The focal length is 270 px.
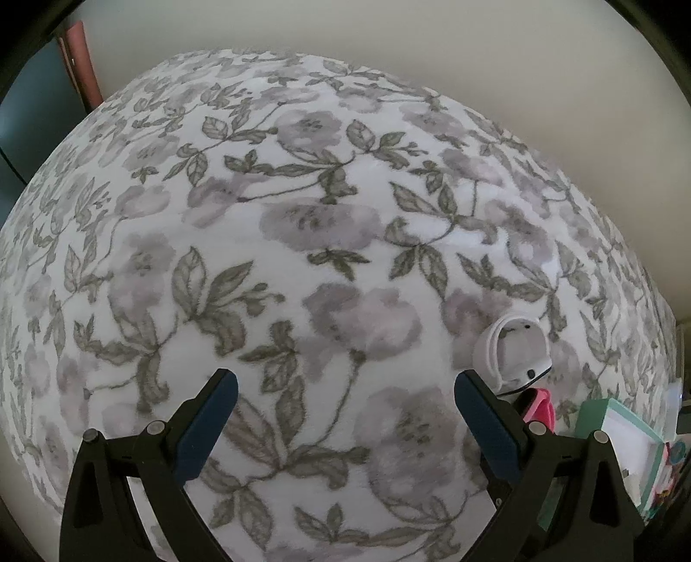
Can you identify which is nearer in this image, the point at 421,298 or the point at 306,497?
the point at 306,497

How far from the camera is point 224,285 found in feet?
0.480

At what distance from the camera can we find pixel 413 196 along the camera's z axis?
18.5cm

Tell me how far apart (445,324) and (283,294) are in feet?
0.322

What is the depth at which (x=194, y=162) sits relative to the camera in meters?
0.180

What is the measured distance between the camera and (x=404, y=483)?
12.0 cm

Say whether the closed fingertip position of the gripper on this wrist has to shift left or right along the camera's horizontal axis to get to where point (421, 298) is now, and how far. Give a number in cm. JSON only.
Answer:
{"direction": "right", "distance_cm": 4.7}

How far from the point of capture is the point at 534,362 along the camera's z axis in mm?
122

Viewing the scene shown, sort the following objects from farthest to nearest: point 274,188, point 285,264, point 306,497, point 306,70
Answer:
1. point 306,70
2. point 274,188
3. point 285,264
4. point 306,497

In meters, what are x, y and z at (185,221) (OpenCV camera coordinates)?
(-0.112, -0.053, 0.157)

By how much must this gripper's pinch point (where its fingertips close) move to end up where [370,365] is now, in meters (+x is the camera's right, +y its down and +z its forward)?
(0.014, 0.002, 0.011)

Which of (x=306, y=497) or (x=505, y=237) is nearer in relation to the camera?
(x=306, y=497)

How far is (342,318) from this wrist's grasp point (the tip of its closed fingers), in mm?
29

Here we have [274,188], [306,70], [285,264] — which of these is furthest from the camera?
[306,70]

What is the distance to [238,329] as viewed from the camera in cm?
13.9

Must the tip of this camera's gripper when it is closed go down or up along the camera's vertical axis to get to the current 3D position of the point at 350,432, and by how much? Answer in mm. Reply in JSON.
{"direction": "down", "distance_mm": 37}

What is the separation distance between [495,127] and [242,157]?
29.9cm

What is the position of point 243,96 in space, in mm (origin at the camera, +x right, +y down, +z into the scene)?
(-114, -227, 221)

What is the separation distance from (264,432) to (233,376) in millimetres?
43

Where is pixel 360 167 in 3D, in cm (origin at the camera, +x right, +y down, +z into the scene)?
(1.3, -10.0, 18.9)

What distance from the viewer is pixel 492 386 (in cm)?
12.8

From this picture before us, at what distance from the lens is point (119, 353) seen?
0.123m

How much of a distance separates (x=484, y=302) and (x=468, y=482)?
0.119m

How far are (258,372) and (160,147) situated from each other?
0.792 ft

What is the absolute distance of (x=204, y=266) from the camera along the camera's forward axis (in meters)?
0.148

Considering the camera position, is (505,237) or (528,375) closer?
(528,375)
